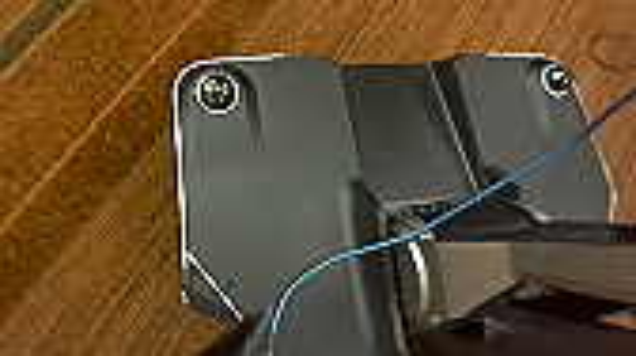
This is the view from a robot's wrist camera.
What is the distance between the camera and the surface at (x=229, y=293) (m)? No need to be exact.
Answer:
Somewhere near 0.38 meters.
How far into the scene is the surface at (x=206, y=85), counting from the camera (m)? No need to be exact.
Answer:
The camera is 0.42 meters from the surface at (x=206, y=85).
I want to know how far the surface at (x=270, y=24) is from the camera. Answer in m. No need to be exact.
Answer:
About 0.78 meters from the camera.
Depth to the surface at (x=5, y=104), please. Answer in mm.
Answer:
Estimated at 635 millimeters.
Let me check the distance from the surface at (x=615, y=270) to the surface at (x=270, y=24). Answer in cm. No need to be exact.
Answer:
I get 76 centimeters.
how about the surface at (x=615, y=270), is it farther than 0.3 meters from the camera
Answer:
no
